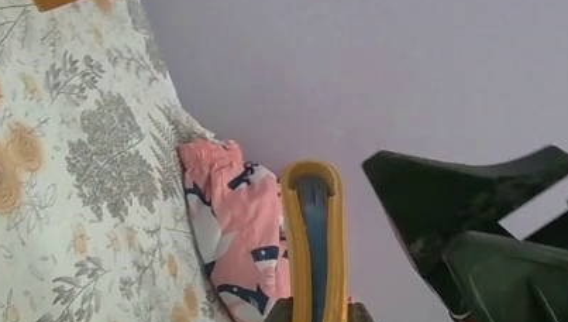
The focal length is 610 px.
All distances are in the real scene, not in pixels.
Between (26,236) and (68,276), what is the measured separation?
4.0cm

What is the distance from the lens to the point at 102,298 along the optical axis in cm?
40.2

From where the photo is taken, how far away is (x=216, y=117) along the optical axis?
2.514 feet

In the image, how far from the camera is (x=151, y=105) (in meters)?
0.62

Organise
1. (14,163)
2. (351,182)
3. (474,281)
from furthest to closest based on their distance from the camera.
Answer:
(351,182)
(14,163)
(474,281)

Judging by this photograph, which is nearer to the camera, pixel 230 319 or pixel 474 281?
pixel 474 281

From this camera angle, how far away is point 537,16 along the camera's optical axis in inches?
27.72

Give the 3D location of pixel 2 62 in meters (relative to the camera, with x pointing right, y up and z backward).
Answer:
(-0.168, 0.057, -0.387)

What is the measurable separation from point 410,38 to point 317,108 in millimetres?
137

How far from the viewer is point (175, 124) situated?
0.66 m

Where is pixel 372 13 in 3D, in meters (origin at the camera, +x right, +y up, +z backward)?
(0.105, 0.169, -0.723)

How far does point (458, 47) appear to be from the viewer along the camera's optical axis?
0.72 metres

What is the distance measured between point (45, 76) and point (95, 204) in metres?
0.09

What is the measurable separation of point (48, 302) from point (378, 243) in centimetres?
51.5

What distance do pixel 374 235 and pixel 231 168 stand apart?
0.797 feet

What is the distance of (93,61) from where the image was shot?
0.52m

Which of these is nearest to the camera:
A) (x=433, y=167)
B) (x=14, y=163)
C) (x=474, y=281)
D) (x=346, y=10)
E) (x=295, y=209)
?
(x=295, y=209)

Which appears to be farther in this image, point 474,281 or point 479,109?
point 479,109

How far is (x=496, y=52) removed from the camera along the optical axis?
719 mm

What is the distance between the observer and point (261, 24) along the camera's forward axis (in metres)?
0.74

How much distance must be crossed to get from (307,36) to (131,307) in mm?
415

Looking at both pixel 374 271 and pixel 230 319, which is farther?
pixel 374 271

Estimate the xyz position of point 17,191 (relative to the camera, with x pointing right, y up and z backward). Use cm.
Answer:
(-15.0, -1.8, -35.5)
